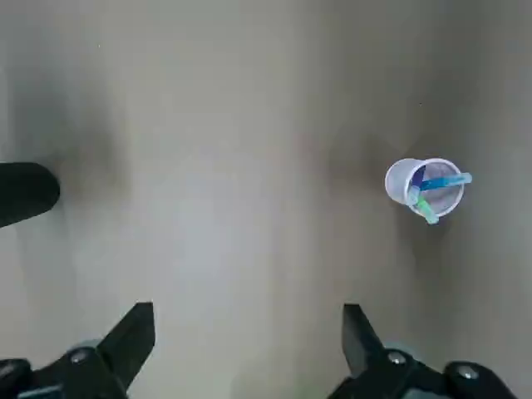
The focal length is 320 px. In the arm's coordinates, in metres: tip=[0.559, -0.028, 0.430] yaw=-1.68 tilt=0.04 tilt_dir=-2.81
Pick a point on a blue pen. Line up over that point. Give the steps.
Blue pen: at (460, 179)
Where the gripper would land: (263, 193)
Offset right in the picture ≈ 0.298 m
Offset up in the picture ≈ 0.033 m
Picture right, in the arm's axes = (cos(yaw), sin(yaw)) = (cos(-1.68), sin(-1.68)) = (-0.109, -0.994)
Picture up, in the arm's axes = (-sin(yaw), cos(yaw)) = (0.994, -0.109)
Move = offset right × picture right + offset up × picture up = 0.298 × (-0.109, -0.994) + 0.033 × (0.994, -0.109) = (0.000, -0.300) m
New position = tip + move = (0.559, -0.028) + (0.000, -0.300) = (0.559, -0.328) m
Distance to move = √(0.000² + (-0.300)²) = 0.300 m
Lined up before the move (within 0.02 m)? 0.300 ≥ 0.02, so no
